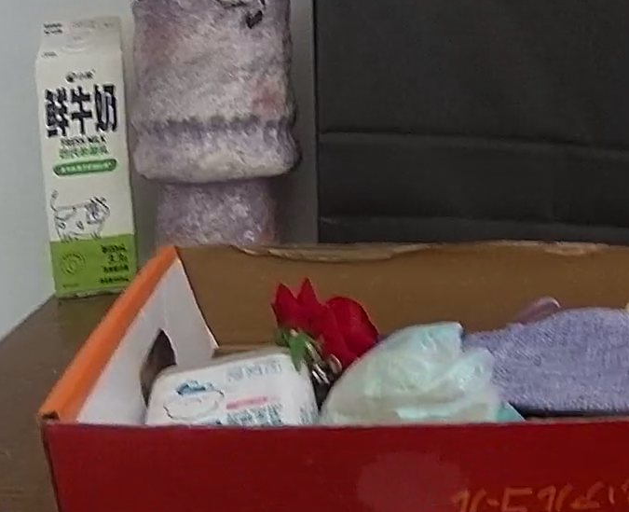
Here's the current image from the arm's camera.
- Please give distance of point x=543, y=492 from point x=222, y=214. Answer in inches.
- 15.2 in
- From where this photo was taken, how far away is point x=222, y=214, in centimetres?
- 53.2 cm
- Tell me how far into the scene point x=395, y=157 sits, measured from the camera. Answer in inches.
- 20.3 in
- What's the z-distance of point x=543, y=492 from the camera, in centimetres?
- 18.6 cm
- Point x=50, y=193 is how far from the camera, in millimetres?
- 535 mm
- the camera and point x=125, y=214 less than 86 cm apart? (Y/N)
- Y
